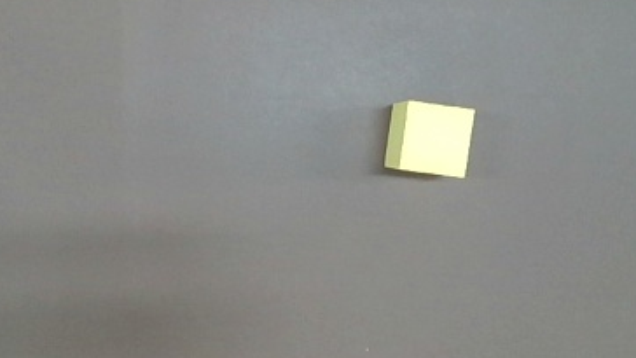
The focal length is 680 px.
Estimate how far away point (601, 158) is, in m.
0.660
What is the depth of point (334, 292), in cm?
66.6
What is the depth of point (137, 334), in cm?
66.6
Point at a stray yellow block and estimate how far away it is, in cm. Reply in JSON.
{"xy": [432, 135], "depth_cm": 59.6}
